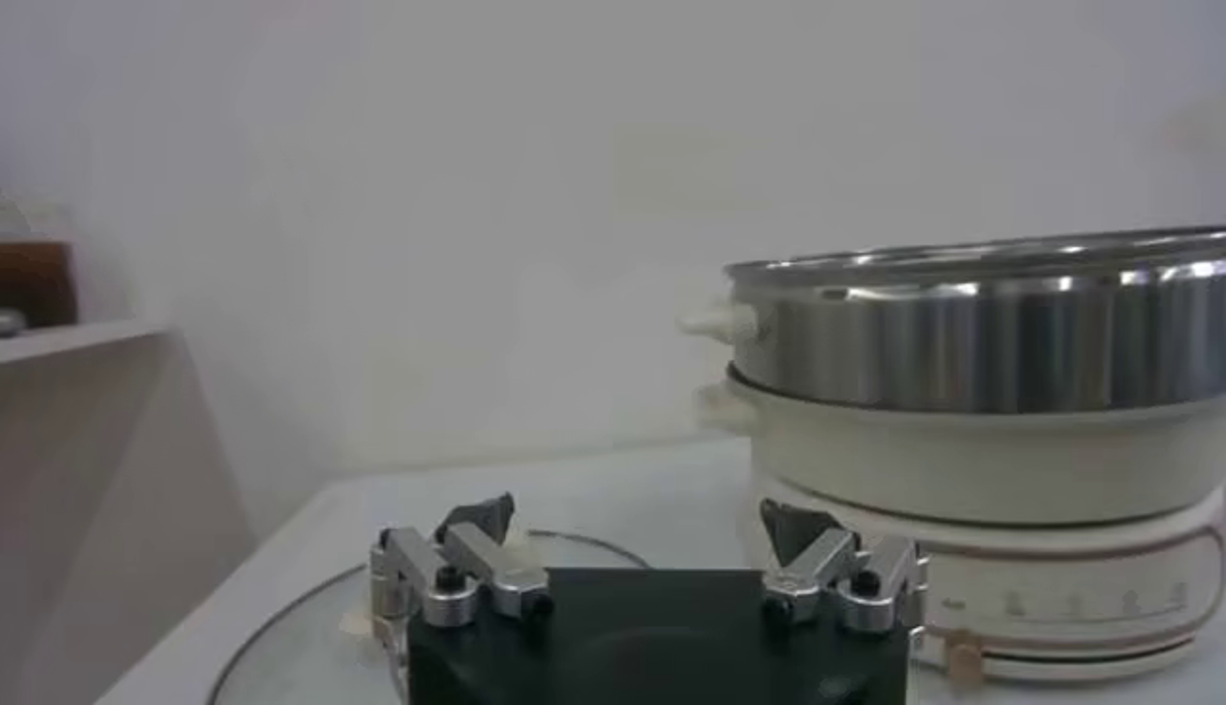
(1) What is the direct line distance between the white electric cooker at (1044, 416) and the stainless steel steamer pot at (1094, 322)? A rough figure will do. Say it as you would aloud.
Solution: five centimetres
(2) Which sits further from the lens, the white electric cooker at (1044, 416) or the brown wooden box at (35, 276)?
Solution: the brown wooden box
